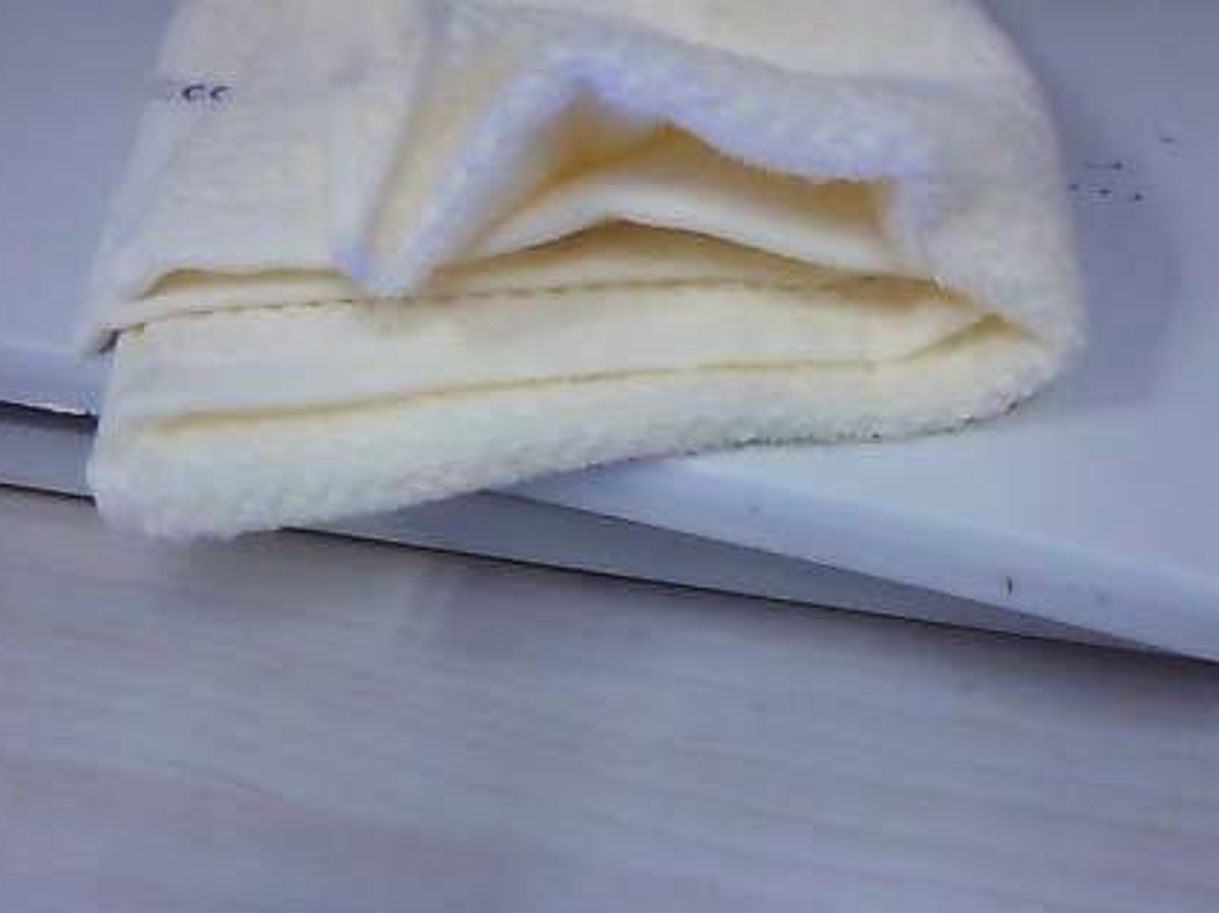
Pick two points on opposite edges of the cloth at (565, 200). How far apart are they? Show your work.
Physical span ≈ 18.0 cm
Endpoints: (97, 269), (1049, 130)
Span in pixels = √((1049 - 97)² + (269 - 130)²) = 962 px
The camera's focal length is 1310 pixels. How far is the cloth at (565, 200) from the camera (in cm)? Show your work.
Depth = focal length · physical span / span in pixels = 1310 · 18.0 / 962 = 24.5 cm
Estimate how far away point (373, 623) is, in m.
0.306
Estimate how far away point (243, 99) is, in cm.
28.7
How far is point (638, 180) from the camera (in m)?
0.229
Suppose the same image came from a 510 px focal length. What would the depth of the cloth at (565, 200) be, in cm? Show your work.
Depth = focal length · physical span / span in pixels = 510 · 18.0 / 962 = 9.5 cm
